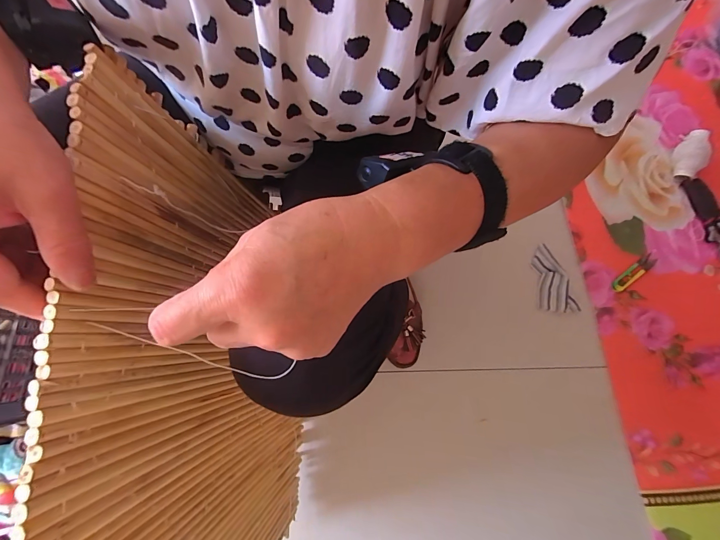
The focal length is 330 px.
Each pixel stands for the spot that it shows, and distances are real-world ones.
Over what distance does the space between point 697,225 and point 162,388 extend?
939 mm

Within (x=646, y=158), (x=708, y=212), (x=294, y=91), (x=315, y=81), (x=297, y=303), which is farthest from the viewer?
(x=646, y=158)

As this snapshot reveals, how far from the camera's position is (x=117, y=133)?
0.225 metres

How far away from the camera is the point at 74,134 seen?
0.194 m

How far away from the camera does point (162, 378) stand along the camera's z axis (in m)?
0.249

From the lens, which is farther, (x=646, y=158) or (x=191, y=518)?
(x=646, y=158)

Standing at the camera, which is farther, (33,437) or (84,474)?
(84,474)

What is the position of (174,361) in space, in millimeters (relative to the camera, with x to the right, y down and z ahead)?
(-149, 74, 262)

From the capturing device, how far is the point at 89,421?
18.8cm

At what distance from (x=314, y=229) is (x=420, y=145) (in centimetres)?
24.0

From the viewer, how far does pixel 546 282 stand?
2.168 ft

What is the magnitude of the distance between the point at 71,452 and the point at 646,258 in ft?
2.900

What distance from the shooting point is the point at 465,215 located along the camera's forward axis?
0.641 ft

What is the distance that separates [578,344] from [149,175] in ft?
2.374

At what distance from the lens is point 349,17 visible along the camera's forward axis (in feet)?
0.593

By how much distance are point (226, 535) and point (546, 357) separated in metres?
0.603

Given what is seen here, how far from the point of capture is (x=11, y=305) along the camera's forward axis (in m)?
0.171

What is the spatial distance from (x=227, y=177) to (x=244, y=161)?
0.090ft

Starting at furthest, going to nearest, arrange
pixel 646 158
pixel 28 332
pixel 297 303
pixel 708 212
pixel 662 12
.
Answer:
pixel 646 158 > pixel 708 212 > pixel 28 332 > pixel 662 12 > pixel 297 303

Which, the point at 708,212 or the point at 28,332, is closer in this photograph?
the point at 28,332

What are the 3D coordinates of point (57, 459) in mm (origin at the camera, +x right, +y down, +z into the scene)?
(-157, 98, 169)

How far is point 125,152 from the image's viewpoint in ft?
0.756

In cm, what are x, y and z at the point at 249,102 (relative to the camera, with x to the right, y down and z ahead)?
(-9.4, -14.2, 27.6)
